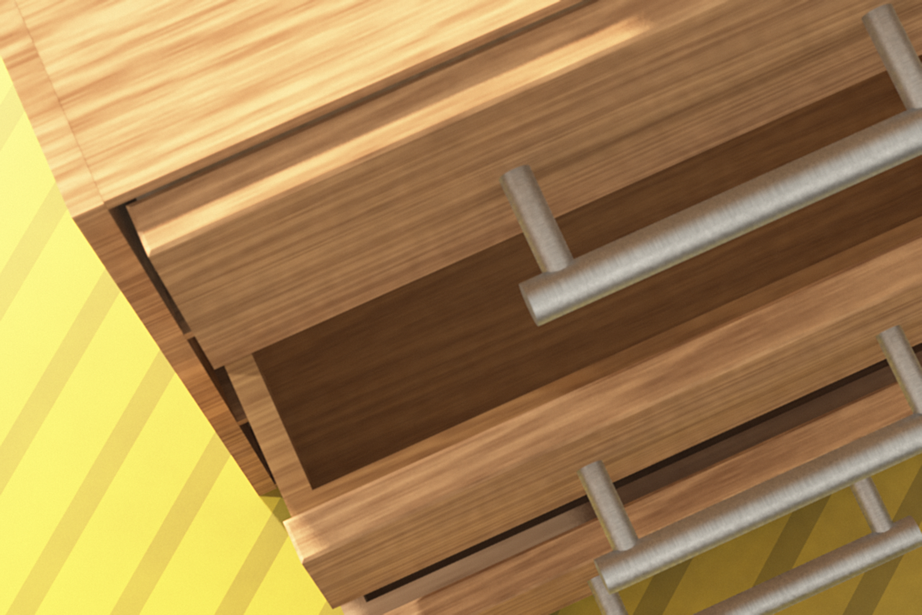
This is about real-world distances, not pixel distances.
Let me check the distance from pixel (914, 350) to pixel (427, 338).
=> Around 0.232 m.
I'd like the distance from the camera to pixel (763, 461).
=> Close to 0.880 m.
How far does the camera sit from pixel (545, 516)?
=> I'd estimate 1.017 m.
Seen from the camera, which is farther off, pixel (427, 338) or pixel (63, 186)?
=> pixel (427, 338)
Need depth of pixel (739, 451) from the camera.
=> I'd estimate 0.908 m.
